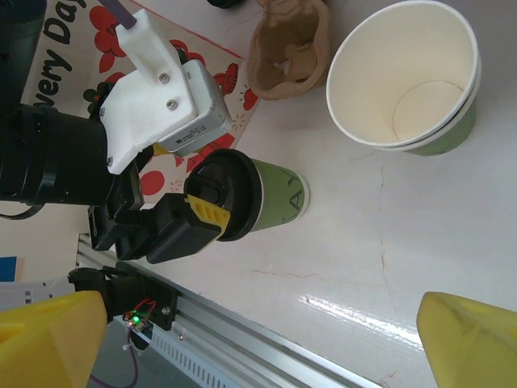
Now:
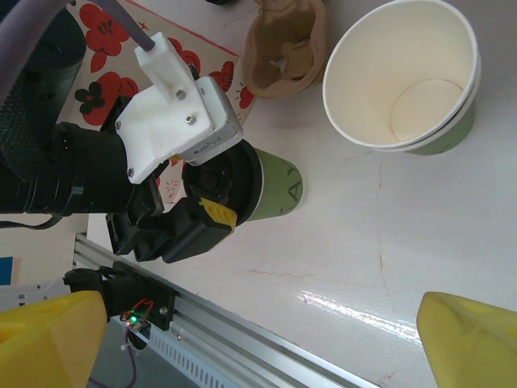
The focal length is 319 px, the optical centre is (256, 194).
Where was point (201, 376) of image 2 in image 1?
[203, 376]
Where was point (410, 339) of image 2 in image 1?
[412, 338]
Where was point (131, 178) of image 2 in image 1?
moved
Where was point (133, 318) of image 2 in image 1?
[136, 318]
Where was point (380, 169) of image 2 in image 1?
[382, 169]
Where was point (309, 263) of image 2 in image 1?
[312, 262]
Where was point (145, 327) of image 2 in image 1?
[147, 327]
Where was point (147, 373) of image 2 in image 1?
[149, 373]
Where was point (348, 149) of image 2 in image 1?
[351, 150]
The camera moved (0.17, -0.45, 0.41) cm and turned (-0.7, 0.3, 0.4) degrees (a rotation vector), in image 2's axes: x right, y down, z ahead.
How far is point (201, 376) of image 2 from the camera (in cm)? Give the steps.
Match in image 1: (203, 376)
Lens distortion: small
With the camera's turn undone = (203, 376) rotated by (0.7, -0.3, -0.4) degrees = (203, 371)
Parallax in y = 371 - 376 = -5 px, too small to triangulate
Estimated depth ≈ 46.7 cm
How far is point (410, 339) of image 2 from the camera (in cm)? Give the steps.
Match in image 1: (412, 338)
Lens distortion: small
With the camera's turn undone = (412, 338) rotated by (0.7, -0.3, -0.4) degrees = (410, 332)
Parallax in y = 332 - 339 = -7 px, too small to triangulate
Estimated depth ≈ 28.8 cm
